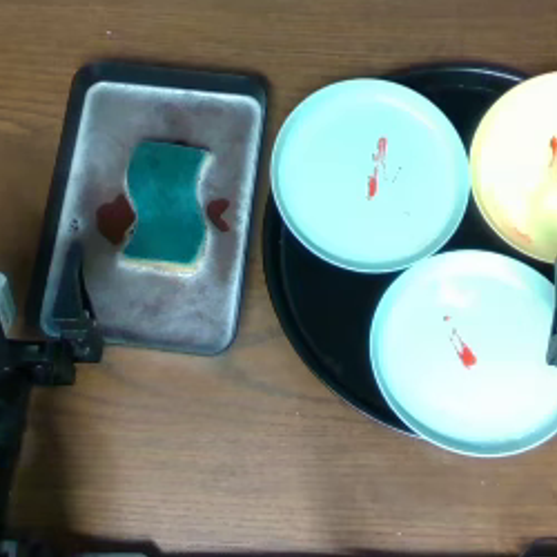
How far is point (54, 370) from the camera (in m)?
0.701
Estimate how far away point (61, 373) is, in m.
0.705
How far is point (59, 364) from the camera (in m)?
0.688
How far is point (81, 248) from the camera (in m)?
0.739
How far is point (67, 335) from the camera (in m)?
0.709
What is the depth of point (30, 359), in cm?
68.2
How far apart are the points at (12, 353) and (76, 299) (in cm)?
5.6
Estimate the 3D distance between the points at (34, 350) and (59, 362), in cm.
1.9
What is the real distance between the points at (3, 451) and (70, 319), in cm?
9.6
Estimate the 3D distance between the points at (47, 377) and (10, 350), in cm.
4.7
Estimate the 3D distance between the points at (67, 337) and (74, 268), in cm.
5.0
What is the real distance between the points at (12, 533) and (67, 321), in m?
0.158
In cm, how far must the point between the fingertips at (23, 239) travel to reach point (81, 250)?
4.9
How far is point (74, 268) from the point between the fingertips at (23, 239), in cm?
5.6
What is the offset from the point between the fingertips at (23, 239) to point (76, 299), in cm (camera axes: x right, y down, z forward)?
4.9, 3.9, -5.0
